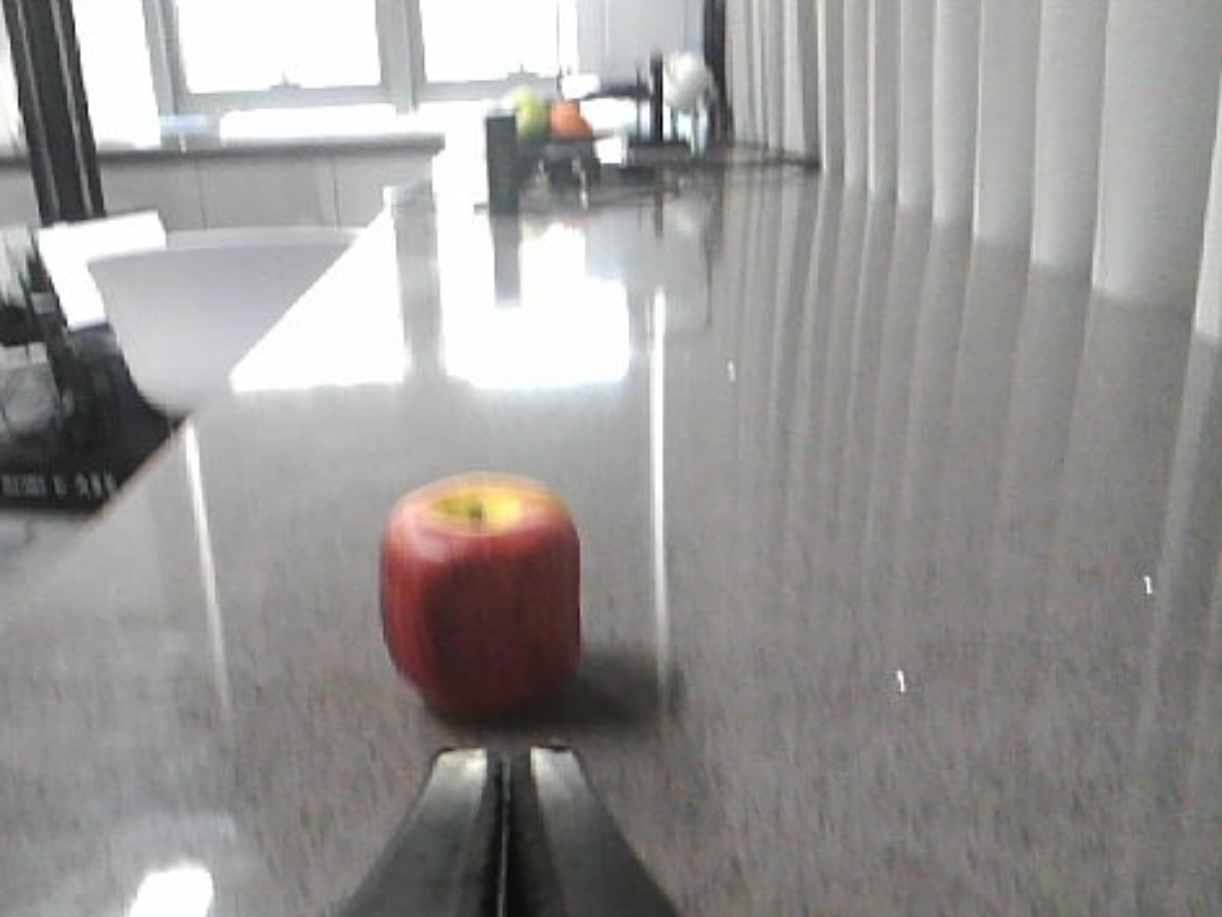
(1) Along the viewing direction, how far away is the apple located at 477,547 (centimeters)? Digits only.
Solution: 40.0
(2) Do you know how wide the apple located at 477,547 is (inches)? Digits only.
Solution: 2.5
